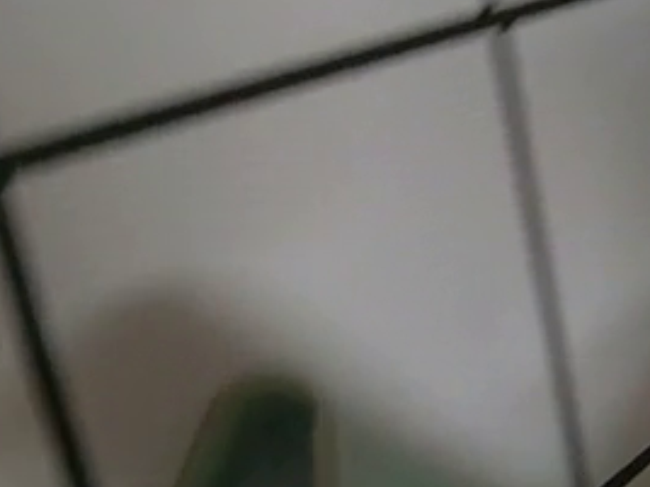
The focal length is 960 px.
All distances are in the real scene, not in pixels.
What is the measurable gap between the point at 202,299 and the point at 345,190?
3.1 centimetres

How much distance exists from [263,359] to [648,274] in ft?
0.346

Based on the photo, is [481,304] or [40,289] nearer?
[40,289]

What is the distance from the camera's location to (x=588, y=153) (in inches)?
7.71

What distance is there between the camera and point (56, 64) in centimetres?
12.0

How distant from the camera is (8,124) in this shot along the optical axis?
116mm

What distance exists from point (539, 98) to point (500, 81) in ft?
0.039

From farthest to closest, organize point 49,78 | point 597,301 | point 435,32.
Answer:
1. point 597,301
2. point 435,32
3. point 49,78

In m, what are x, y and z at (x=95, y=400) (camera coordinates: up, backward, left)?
(-0.021, -0.125, 0.030)

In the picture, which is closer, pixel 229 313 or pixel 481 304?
pixel 229 313

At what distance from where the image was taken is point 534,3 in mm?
183

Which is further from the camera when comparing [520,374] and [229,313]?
[520,374]

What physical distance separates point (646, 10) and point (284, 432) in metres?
0.126

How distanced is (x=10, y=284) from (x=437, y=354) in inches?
3.11

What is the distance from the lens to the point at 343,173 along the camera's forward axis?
153 mm

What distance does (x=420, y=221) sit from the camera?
0.165 metres

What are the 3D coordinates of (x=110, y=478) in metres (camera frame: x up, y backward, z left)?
(-0.031, -0.127, 0.029)

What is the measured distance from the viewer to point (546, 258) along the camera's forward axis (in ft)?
0.617

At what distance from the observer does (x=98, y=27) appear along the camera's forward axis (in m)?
0.124

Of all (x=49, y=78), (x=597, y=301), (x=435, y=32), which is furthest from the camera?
(x=597, y=301)

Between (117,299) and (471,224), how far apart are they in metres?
0.072

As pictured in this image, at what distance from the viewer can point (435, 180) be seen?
16.7 cm

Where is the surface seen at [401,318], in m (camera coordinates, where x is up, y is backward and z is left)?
(-0.013, -0.162, -0.013)
